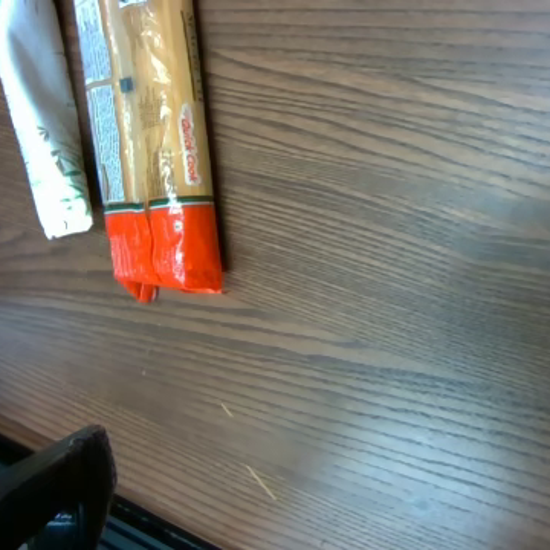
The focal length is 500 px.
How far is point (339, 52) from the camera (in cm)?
29.4
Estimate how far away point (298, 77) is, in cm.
30.5
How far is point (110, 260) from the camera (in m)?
0.384
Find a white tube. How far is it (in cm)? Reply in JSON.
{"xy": [17, 22], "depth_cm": 32.6}
